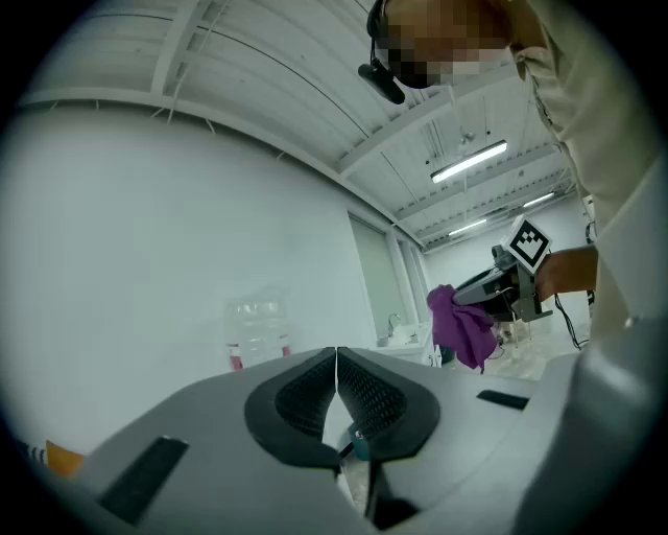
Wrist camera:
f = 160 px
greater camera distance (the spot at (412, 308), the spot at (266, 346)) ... spot at (412, 308)
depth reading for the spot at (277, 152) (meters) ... 1.45
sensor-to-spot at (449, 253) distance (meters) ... 4.41
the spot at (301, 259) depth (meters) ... 1.24
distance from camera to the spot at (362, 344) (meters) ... 1.42
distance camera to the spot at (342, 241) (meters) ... 1.76
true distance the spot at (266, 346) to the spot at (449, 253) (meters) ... 5.57
